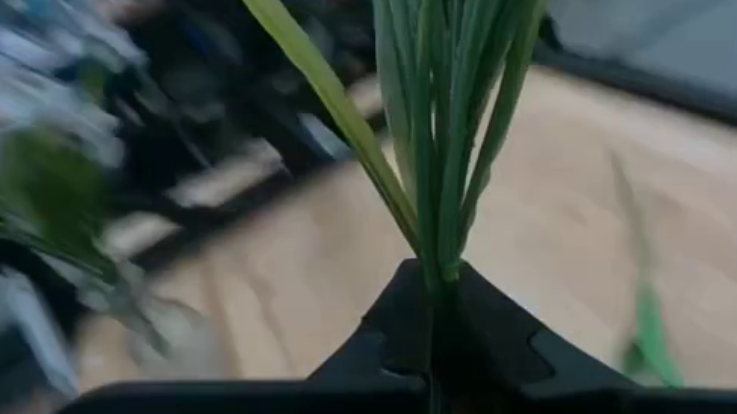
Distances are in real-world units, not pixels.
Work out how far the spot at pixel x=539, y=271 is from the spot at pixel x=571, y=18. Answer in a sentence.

The direct distance between the spot at pixel x=539, y=271 and the spot at pixel x=571, y=18 works out to 257.5 centimeters.

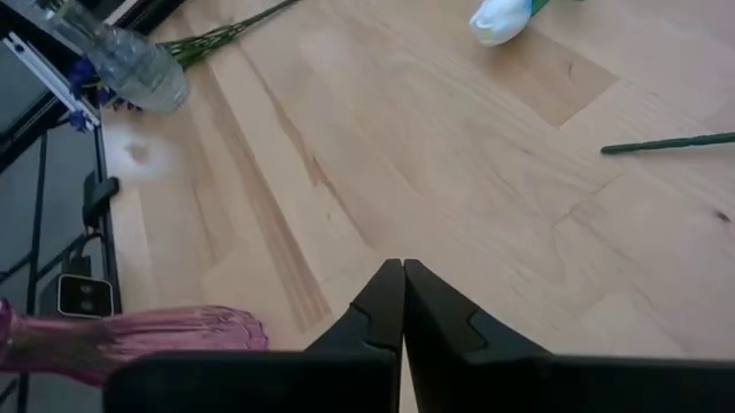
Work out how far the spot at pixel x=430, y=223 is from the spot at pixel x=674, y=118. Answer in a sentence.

The direct distance between the spot at pixel x=430, y=223 and the spot at pixel x=674, y=118 works out to 14.8 centimeters.

